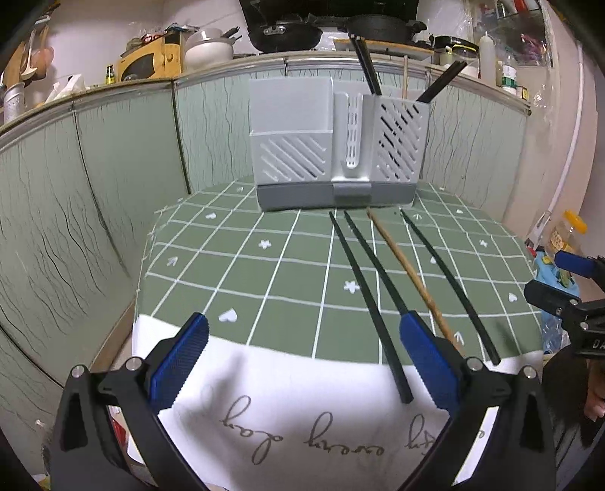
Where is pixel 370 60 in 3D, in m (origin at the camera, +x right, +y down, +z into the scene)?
(0.076, -0.216, 0.188)

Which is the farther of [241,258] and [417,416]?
[241,258]

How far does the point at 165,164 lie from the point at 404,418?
0.951 m

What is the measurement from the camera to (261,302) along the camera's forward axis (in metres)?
0.192

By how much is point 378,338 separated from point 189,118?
3.029 ft

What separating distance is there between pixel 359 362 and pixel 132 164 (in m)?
0.804

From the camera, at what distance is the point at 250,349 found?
0.510ft

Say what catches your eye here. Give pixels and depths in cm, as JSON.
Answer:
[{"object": "grey holder", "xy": [336, 150], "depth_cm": 27.9}, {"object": "green checked cloth", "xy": [264, 272], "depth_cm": 22.1}]

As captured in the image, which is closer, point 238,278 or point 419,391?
point 419,391

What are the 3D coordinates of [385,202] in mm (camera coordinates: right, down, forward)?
(122, -72, 321)

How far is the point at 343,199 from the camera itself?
311 mm

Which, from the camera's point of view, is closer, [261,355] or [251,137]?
[261,355]

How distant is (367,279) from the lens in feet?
0.691

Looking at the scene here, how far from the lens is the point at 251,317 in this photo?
17.9cm

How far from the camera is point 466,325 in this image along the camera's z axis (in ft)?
0.531

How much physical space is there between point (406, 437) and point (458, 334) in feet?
0.329

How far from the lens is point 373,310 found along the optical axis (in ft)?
0.595

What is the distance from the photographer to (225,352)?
0.152 meters
